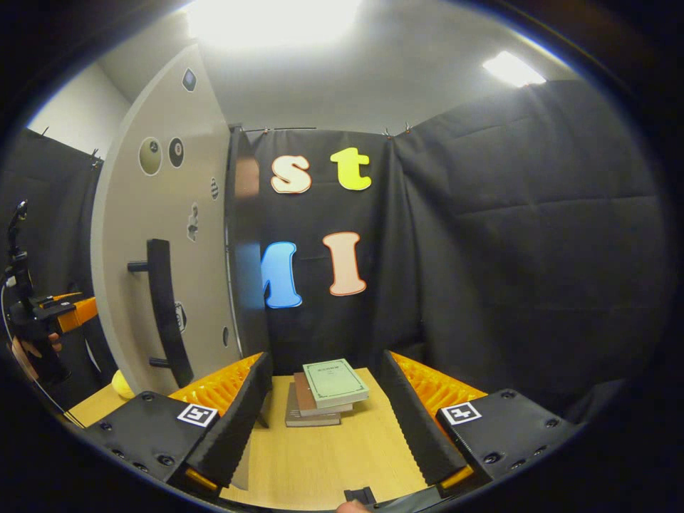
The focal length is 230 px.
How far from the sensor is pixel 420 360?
844mm

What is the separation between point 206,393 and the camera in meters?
0.078

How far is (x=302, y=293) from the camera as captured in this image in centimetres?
84.4

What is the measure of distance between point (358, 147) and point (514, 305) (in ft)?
3.226

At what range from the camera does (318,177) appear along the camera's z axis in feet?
2.977

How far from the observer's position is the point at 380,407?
55.8cm

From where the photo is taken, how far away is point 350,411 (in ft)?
1.783

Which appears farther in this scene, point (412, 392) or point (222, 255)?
point (222, 255)

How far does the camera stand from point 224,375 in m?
0.100

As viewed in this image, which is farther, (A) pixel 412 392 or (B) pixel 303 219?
(B) pixel 303 219

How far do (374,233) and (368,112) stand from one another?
946 millimetres

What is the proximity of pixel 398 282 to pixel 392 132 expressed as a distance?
0.922 m

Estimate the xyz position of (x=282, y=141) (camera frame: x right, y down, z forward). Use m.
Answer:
(-0.258, -0.594, 0.886)

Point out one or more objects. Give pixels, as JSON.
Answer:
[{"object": "door", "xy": [167, 235]}, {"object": "wooden table", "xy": [323, 456]}]

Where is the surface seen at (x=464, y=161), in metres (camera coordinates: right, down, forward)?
(0.460, -0.400, 0.693)

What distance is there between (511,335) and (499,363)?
0.123 m

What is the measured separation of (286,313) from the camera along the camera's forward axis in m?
0.820

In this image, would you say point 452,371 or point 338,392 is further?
point 452,371
